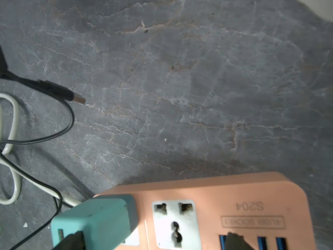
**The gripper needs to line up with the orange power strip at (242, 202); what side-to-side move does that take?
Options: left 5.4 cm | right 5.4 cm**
right 5.4 cm

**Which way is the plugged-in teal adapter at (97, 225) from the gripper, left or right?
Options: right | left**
left

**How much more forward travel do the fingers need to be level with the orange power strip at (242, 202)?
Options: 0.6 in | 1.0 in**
0.6 in

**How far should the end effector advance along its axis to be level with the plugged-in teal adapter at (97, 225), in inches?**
0.2 in

